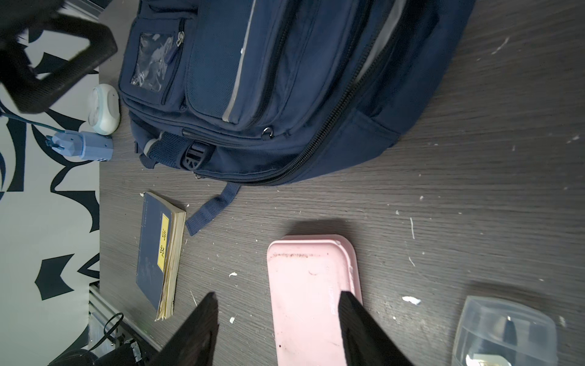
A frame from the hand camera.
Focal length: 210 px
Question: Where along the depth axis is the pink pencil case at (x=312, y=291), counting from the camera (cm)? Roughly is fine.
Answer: 19 cm.

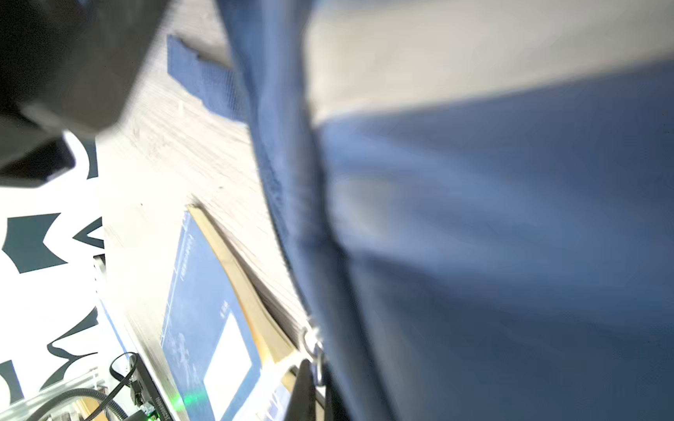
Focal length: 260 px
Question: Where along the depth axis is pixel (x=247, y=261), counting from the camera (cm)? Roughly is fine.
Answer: 17 cm.

